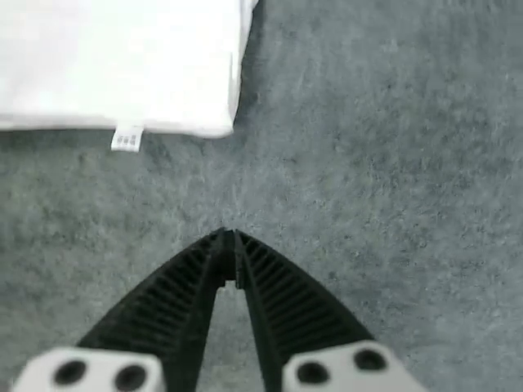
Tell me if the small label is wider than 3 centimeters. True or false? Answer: false
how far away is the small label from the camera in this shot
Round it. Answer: roughly 21 centimeters
